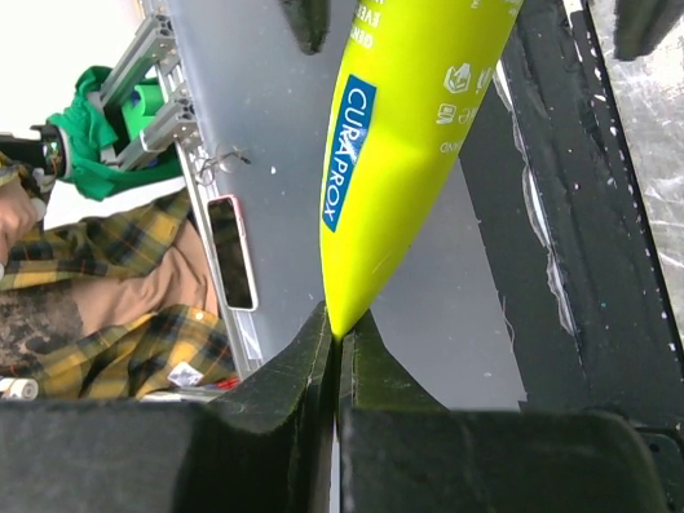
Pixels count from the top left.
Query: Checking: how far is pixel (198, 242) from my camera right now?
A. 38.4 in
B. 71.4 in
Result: A.
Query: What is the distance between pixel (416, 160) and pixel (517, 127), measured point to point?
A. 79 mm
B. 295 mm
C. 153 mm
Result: B.
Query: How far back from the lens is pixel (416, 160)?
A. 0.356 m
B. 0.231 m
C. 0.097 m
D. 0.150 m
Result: C.
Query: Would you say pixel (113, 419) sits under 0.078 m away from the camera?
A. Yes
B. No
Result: A.
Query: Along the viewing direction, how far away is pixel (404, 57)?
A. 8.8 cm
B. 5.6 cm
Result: A.
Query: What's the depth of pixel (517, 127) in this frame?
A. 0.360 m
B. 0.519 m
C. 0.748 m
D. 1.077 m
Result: A.
